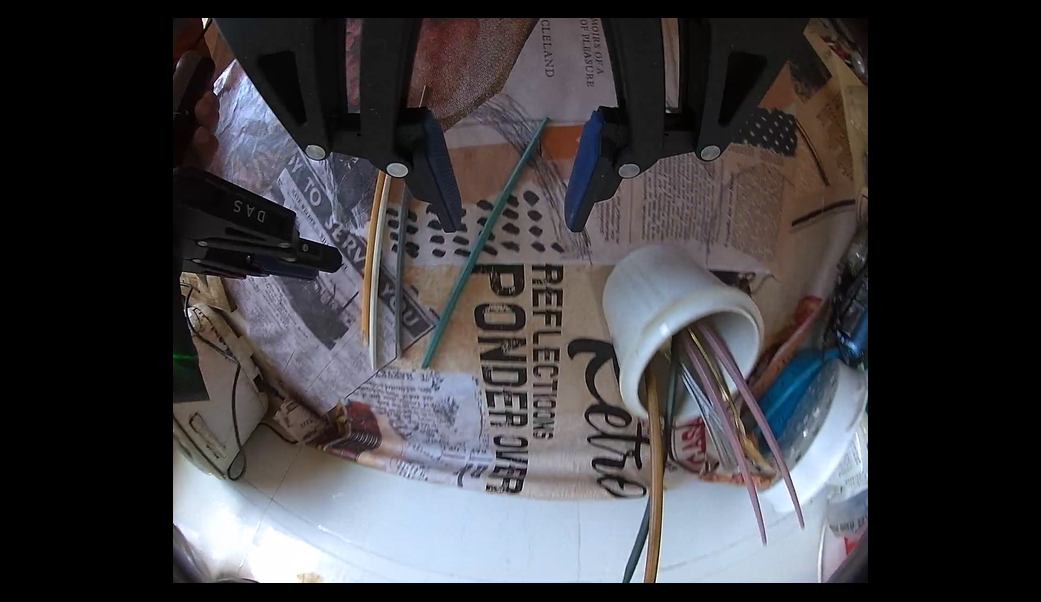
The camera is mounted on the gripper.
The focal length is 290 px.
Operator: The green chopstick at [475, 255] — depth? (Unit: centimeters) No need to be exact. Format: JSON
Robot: {"value_cm": 20}
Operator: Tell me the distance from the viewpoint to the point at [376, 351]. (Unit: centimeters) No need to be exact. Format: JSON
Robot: {"value_cm": 26}
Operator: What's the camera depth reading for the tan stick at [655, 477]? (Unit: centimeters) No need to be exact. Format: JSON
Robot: {"value_cm": 12}
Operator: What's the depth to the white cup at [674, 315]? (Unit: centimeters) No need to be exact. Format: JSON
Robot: {"value_cm": 12}
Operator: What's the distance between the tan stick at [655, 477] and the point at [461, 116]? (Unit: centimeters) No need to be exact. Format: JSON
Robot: {"value_cm": 25}
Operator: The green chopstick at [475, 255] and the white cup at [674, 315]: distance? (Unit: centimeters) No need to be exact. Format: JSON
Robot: {"value_cm": 14}
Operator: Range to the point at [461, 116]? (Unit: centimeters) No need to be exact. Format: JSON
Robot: {"value_cm": 16}
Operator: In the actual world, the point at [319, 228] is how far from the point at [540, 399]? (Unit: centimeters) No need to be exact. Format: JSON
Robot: {"value_cm": 26}
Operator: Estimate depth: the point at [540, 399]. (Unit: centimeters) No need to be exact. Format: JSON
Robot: {"value_cm": 27}
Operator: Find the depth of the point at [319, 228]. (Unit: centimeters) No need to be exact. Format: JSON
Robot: {"value_cm": 20}
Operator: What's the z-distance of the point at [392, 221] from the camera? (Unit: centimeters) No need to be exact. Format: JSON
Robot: {"value_cm": 20}
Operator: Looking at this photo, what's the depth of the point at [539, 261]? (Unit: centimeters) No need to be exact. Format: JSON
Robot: {"value_cm": 20}
